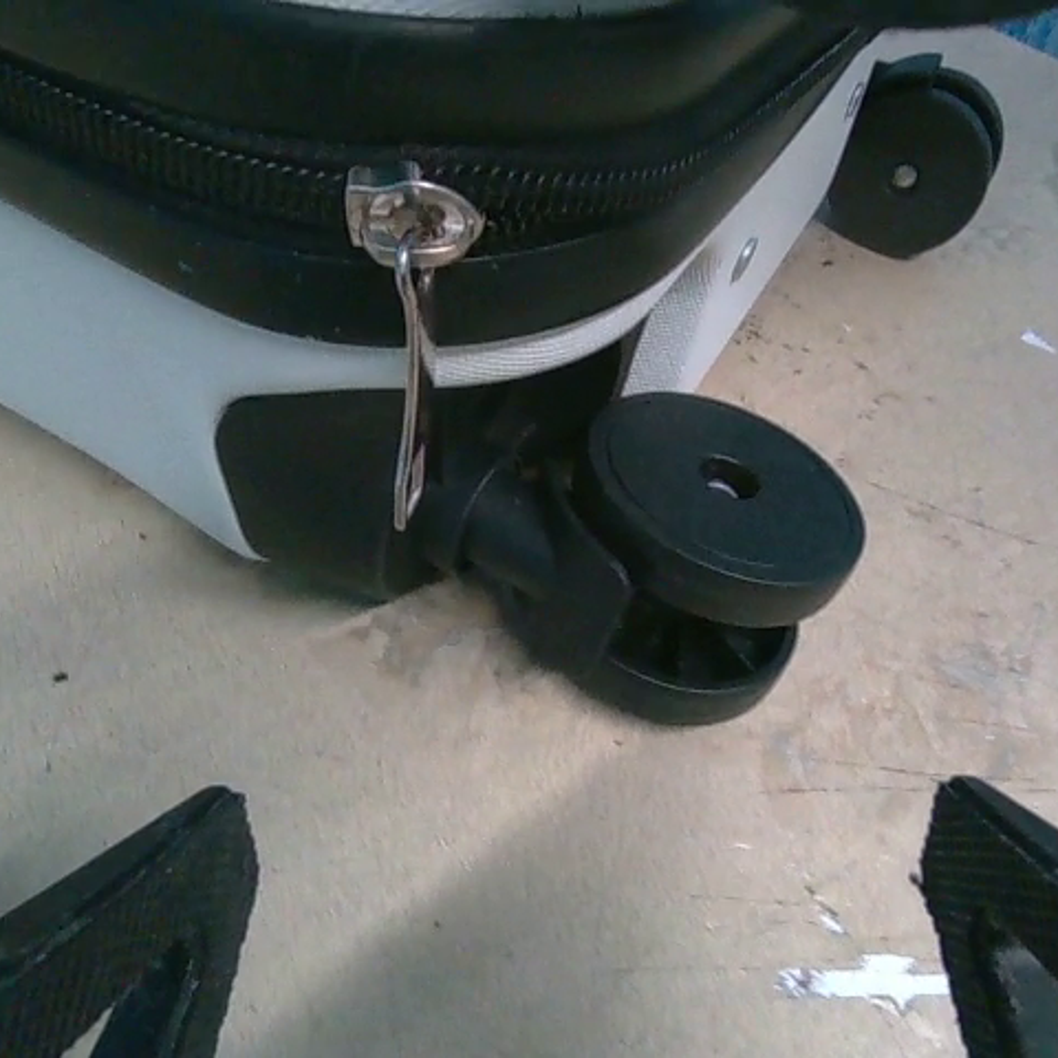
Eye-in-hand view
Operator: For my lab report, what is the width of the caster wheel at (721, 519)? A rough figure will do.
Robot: around 5 cm
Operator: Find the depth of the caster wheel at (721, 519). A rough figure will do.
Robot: around 15 cm
